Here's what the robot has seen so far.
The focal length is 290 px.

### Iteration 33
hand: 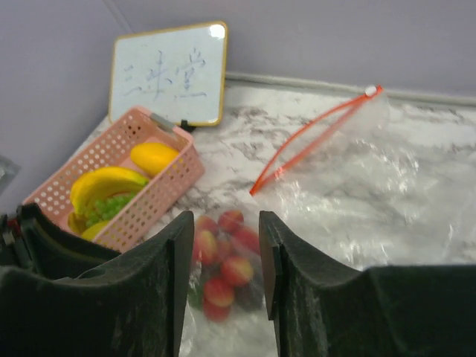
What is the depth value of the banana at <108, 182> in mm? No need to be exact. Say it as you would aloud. Five hundred thirty-six millimetres
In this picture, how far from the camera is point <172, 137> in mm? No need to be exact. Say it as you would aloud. Five hundred fifty-four millimetres

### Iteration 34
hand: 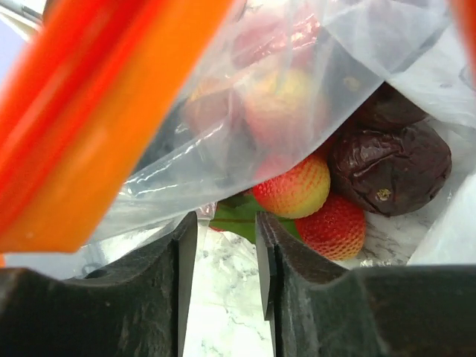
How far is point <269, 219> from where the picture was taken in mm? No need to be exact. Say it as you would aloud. One hundred twenty-six millimetres
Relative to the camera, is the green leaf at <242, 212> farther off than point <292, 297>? Yes
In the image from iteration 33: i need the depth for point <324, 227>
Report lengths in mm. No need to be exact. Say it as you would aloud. Four hundred thirty-one millimetres
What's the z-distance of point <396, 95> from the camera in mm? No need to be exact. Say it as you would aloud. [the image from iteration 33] Five hundred thirty-two millimetres
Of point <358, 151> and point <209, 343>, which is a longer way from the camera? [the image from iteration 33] Point <358, 151>
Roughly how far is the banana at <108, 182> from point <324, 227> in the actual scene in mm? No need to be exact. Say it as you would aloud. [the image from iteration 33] Three hundred eighty-seven millimetres
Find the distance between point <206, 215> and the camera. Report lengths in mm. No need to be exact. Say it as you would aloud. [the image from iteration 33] Five hundred three millimetres
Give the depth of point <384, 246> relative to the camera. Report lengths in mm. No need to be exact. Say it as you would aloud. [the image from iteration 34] One hundred fifty-eight millimetres
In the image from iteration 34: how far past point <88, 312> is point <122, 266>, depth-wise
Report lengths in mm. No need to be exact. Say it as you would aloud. Thirty-three millimetres
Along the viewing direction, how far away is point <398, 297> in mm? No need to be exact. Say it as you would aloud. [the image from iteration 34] Thirty-two millimetres
